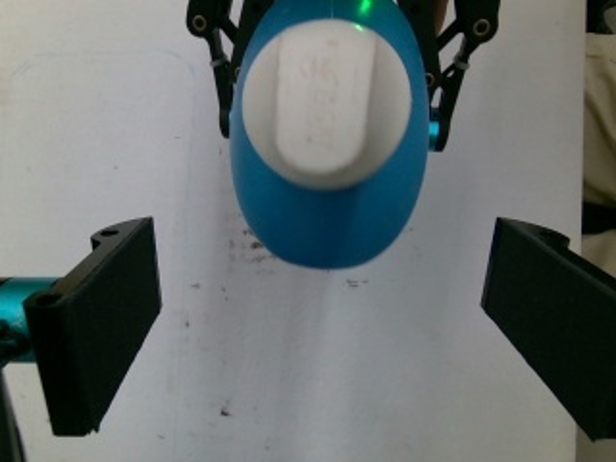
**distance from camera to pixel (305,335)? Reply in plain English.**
Maybe 12.8 inches.

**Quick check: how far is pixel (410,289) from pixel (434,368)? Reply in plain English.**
Around 2.4 inches, point to point.

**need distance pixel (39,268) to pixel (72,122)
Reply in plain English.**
The distance is about 5.2 inches.

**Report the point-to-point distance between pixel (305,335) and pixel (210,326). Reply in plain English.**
They're about 3.0 inches apart.

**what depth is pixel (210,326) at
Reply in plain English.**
Maybe 13.1 inches.

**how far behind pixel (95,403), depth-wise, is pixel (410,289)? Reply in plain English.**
By about 9.8 inches.

